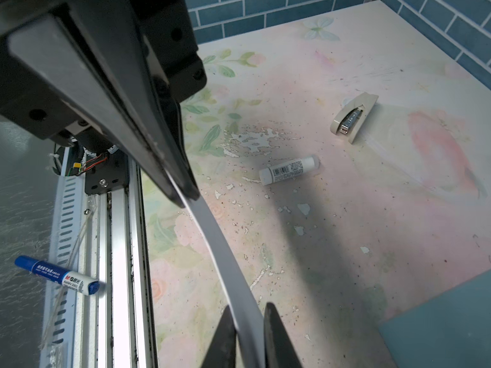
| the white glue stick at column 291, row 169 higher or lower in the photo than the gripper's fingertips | Higher |
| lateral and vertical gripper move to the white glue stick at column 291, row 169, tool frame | Right 7.6 cm; down 3.9 cm |
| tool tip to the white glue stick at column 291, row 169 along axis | 26.5 cm |
